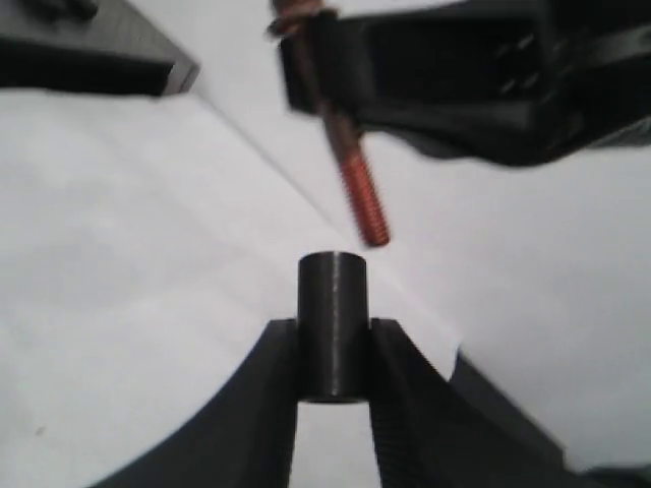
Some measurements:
Say the depth of point (551, 404). No need to be exact.
Answer:
Approximately 69 centimeters.
How far from the camera would you say the sleeve seen at (333, 290) is? No need to be exact.
Answer:
Approximately 12 centimeters.
Camera-to-point (72, 339) range? No need to be exact.
Answer:
Approximately 40 centimeters.
What is the depth value of point (89, 126)? No need to be exact.
Answer:
Approximately 63 centimeters.
